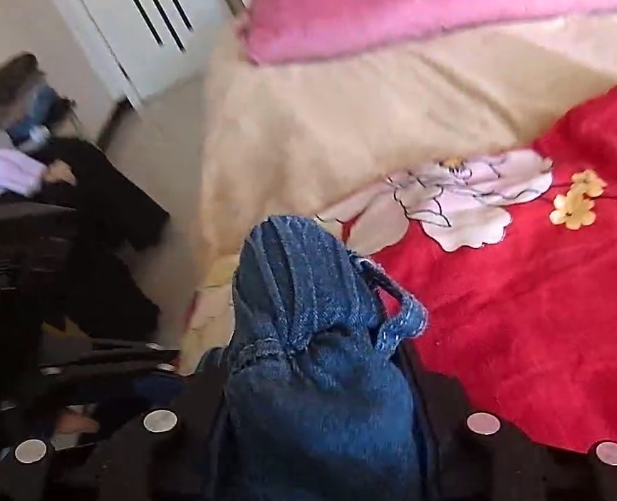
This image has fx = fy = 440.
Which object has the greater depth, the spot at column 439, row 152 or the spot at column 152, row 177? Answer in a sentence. I'd go with the spot at column 152, row 177.
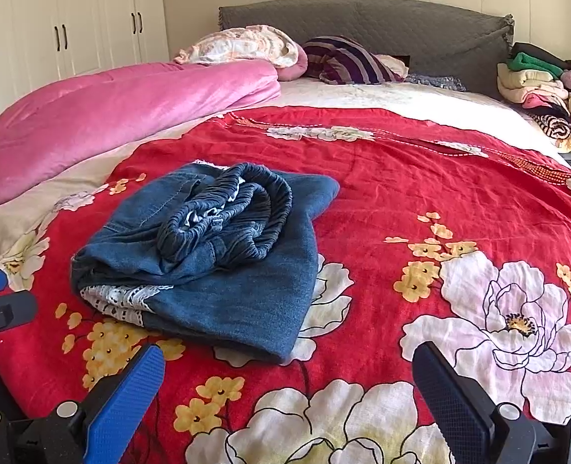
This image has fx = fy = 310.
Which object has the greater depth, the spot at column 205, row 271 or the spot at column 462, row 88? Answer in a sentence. I'd go with the spot at column 462, row 88.
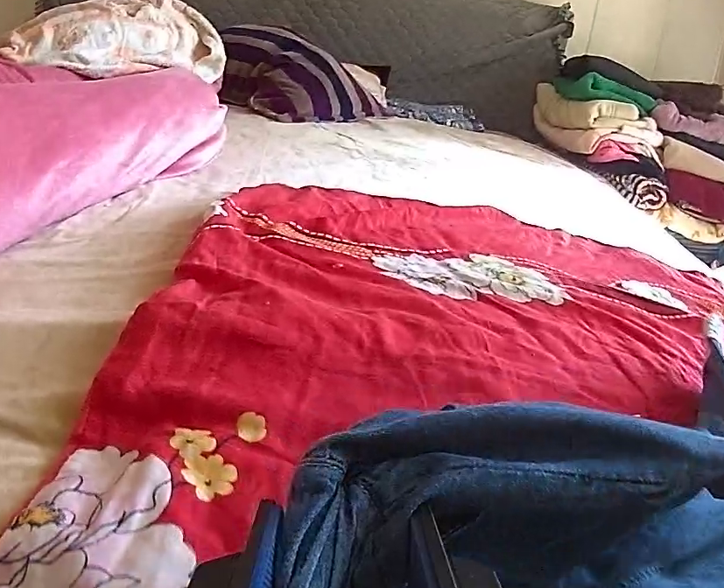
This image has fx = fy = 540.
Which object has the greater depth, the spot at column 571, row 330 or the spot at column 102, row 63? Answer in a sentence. I'd go with the spot at column 102, row 63.
